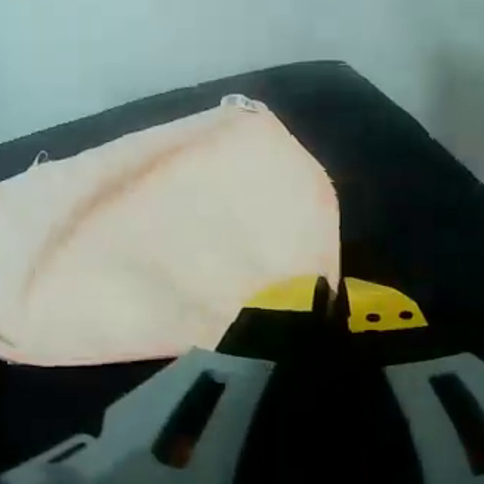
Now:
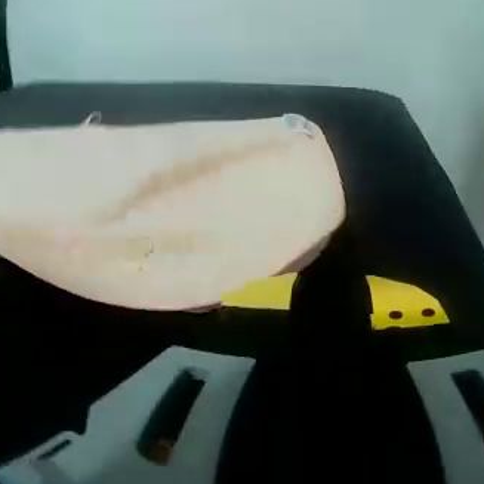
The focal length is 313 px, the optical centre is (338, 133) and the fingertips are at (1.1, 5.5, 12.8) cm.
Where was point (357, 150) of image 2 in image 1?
[314, 120]
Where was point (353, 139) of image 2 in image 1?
[306, 111]
